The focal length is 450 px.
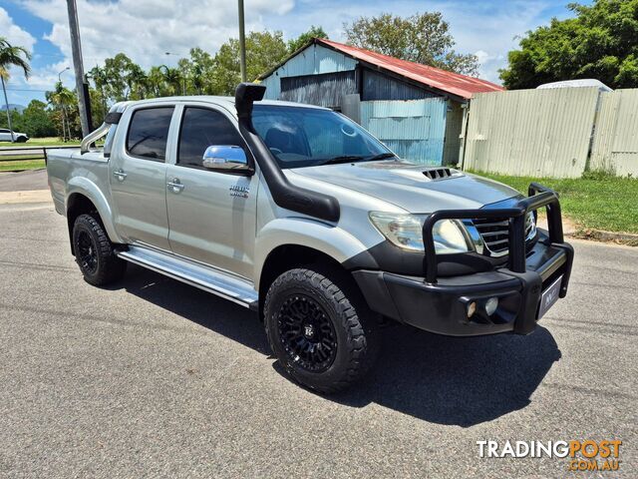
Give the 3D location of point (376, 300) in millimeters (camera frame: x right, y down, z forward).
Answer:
(316, 338, 2465)

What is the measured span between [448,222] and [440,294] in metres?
0.46

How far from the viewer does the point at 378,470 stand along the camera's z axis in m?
2.20

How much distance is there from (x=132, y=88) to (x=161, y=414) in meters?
72.8

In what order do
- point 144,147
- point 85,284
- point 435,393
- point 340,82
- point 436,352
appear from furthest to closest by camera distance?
1. point 340,82
2. point 85,284
3. point 144,147
4. point 436,352
5. point 435,393

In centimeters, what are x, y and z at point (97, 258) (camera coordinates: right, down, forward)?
(-231, 20, 466)

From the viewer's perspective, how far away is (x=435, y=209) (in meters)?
2.51

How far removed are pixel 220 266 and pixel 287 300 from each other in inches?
33.5

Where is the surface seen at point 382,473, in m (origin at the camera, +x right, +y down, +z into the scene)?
(0.31, 1.14, 2.18)

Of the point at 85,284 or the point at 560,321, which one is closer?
the point at 560,321

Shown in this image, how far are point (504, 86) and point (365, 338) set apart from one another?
1006 inches

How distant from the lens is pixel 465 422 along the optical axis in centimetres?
258

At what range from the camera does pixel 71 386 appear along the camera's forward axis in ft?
9.61

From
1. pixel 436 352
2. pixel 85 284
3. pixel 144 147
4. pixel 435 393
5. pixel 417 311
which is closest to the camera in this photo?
pixel 417 311

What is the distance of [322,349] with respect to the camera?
9.10ft

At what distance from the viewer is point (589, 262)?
18.5 feet

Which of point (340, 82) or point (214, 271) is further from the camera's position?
point (340, 82)

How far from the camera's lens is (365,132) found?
13.7ft

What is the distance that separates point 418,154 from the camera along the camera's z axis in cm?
1584

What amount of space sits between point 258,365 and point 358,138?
2100 mm

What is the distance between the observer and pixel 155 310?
4223 mm

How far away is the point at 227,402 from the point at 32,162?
23638 mm

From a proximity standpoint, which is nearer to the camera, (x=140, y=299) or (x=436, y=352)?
(x=436, y=352)
